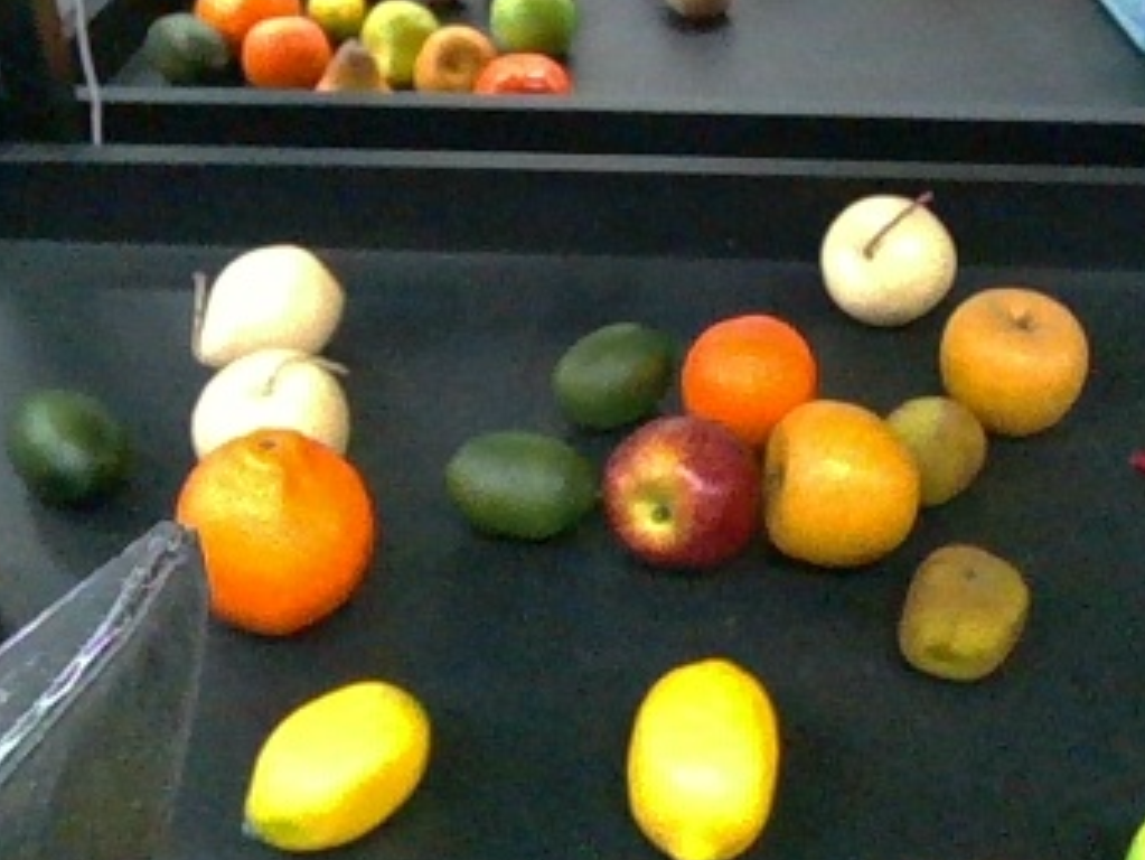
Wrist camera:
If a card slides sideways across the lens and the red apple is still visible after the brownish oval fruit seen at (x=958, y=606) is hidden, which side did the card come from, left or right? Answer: right
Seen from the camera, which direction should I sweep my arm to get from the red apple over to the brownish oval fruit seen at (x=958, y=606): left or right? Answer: right
